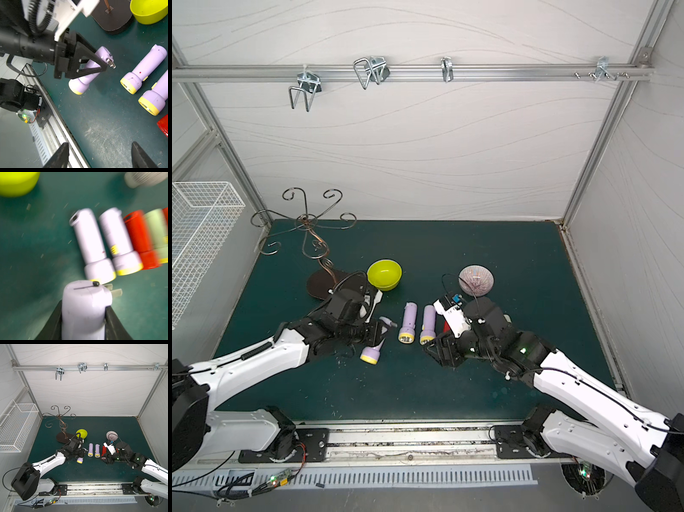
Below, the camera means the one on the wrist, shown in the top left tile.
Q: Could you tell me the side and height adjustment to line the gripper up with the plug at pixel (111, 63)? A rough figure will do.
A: Right 28 mm and up 34 mm.
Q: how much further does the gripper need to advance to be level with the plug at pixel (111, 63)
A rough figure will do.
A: About 164 mm.
